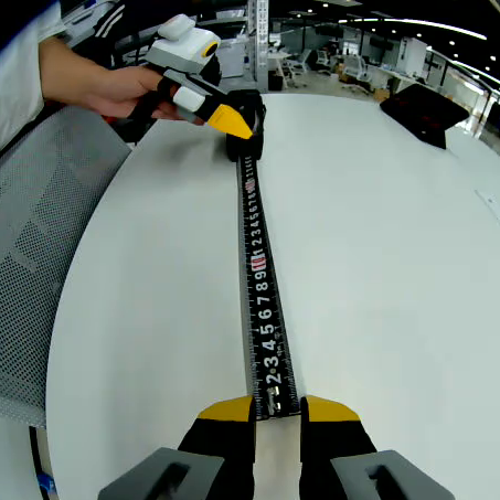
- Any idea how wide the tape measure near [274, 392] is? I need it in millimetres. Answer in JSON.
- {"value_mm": 23}
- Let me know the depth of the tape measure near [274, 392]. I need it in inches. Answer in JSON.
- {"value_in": 4.6}
